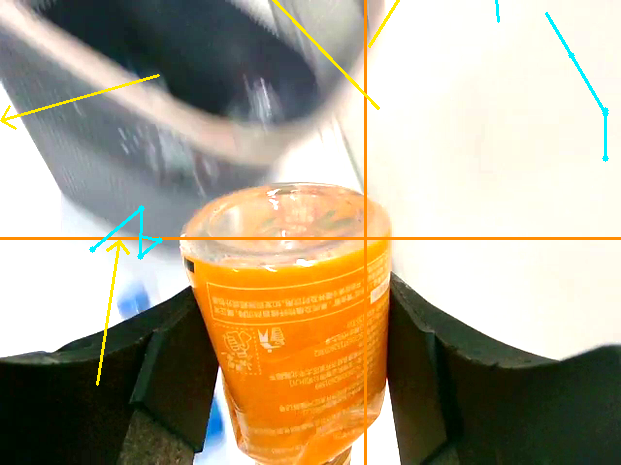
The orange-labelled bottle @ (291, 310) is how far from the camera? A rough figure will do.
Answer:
88 millimeters.
